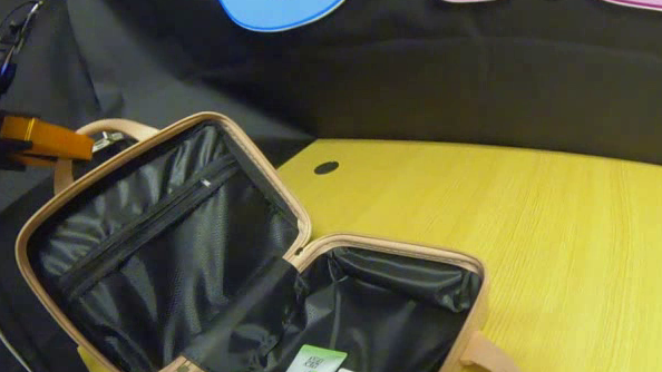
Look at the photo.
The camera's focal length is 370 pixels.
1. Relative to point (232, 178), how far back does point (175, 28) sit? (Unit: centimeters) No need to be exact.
About 26 centimeters
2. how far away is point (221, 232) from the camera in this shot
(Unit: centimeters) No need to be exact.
About 38 centimeters
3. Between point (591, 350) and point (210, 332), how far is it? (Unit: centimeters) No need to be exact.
About 38 centimeters
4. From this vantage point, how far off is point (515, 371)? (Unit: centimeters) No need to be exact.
About 22 centimeters
